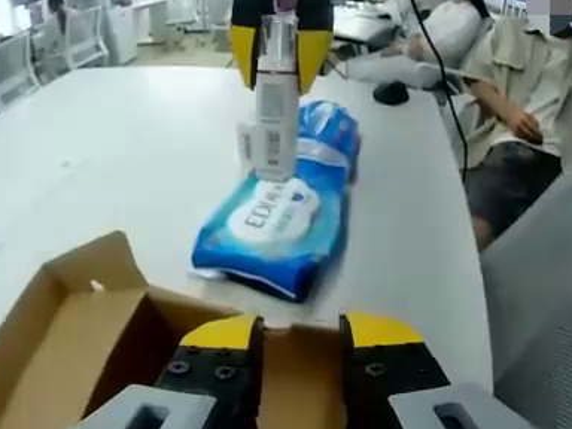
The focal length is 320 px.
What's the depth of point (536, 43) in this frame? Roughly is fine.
Around 26 inches.

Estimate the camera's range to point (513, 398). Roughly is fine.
Around 7 inches.

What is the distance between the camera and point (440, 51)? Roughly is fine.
Around 54 inches.

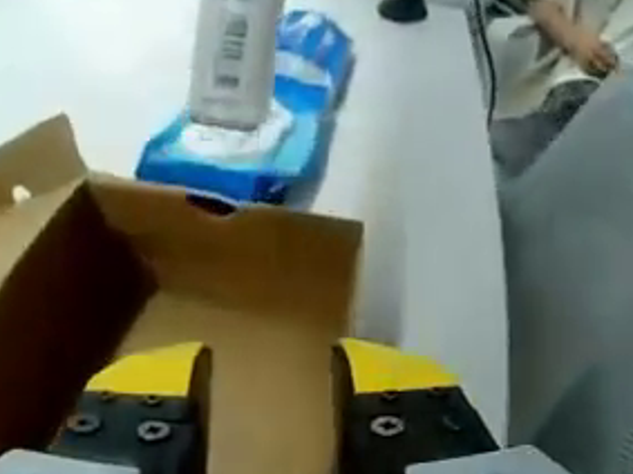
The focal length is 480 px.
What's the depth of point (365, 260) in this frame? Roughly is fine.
Around 13 inches.

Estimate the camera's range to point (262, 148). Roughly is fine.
Around 14 inches.

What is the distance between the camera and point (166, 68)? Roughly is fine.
Around 20 inches.

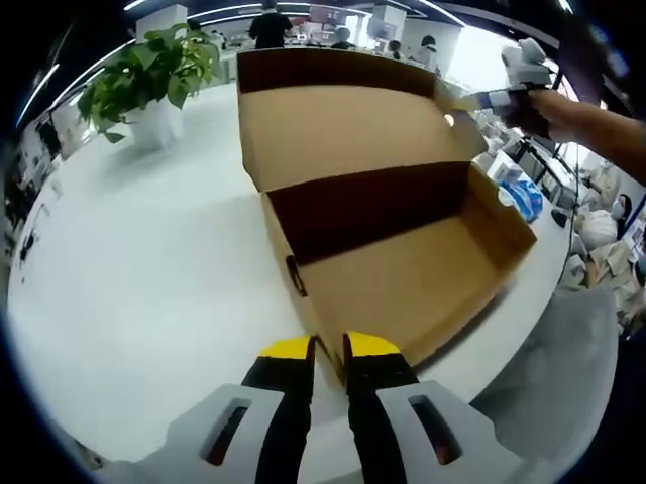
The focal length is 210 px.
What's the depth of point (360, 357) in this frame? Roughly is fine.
Around 3 inches.

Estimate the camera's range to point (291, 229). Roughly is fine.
Around 8 inches.

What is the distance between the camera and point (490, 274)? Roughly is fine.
Around 10 inches.

